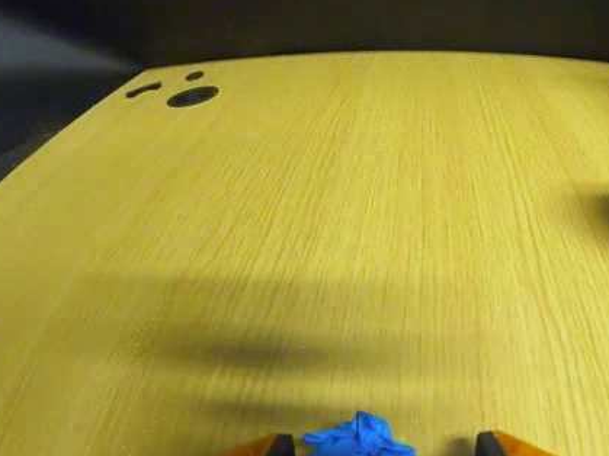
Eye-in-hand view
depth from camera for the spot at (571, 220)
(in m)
Depth: 0.234 meters.

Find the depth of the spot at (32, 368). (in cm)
I'd estimate 19.2 centimeters.

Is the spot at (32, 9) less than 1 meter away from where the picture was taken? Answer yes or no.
Yes.

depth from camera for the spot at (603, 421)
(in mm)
Roughly 133 millimeters from the viewpoint.

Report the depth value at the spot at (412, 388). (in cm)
I'd estimate 16.3 centimeters.

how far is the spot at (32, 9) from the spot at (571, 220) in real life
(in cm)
Roughly 62.6 centimeters.

